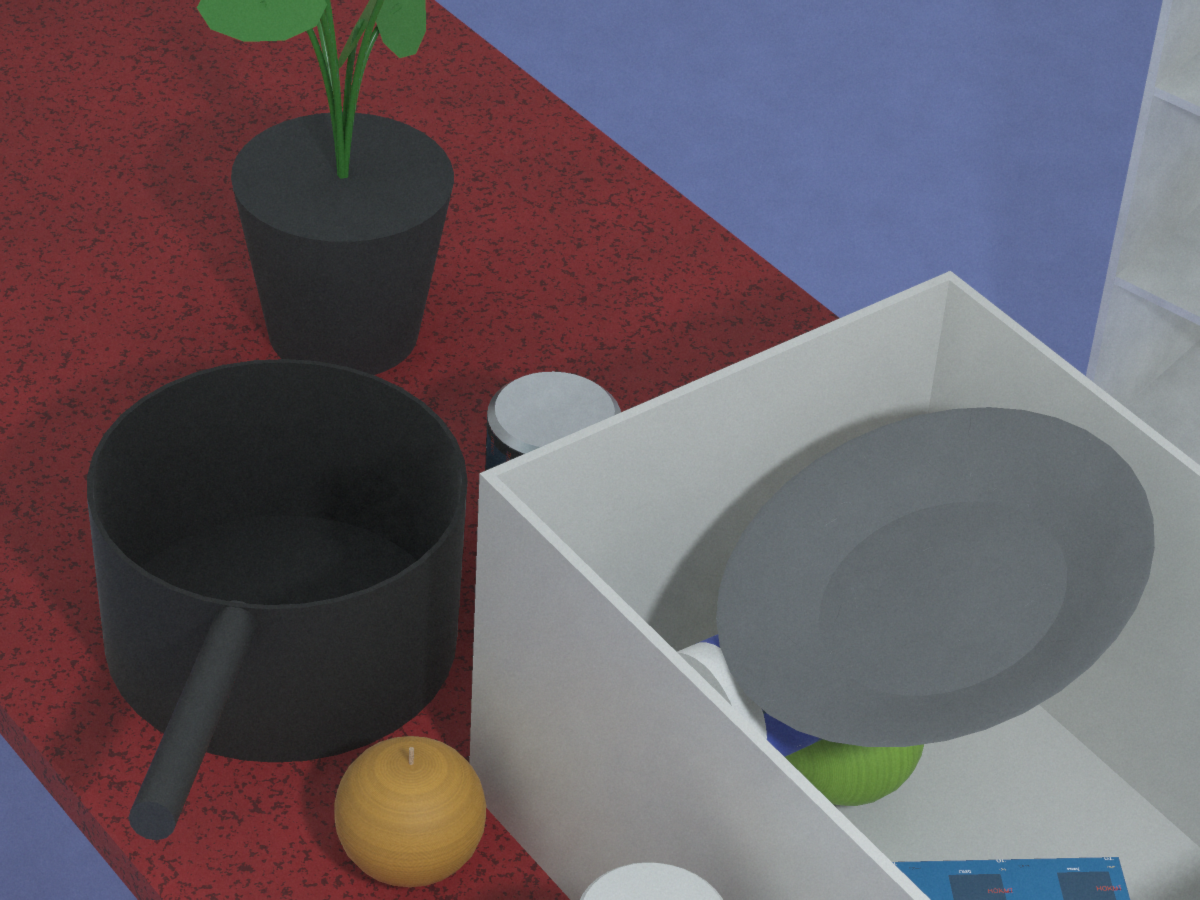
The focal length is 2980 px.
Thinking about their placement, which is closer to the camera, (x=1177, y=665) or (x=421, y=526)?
(x=1177, y=665)

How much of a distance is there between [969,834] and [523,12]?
7.762 feet

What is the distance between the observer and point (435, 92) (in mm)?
2061

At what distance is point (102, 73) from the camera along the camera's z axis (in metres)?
2.057

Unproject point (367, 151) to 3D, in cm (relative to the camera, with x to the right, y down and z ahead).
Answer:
(-14.0, -18.0, 179.7)

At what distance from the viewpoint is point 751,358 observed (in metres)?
1.504

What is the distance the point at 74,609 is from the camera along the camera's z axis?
1655mm

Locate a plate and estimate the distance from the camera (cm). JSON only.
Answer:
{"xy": [935, 577], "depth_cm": 144.4}

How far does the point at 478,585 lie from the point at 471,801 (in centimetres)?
11.0

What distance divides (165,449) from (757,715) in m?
0.409

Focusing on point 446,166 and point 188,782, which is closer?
point 188,782

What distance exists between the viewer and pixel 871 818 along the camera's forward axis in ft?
5.130

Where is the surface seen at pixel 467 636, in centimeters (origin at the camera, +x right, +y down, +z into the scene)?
(-7.4, 10.4, 165.5)

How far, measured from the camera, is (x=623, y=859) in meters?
1.448

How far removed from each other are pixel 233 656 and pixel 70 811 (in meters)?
0.168

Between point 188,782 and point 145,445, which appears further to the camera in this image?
point 145,445

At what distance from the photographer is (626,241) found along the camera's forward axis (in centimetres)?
194.2

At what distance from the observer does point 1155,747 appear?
156.1cm
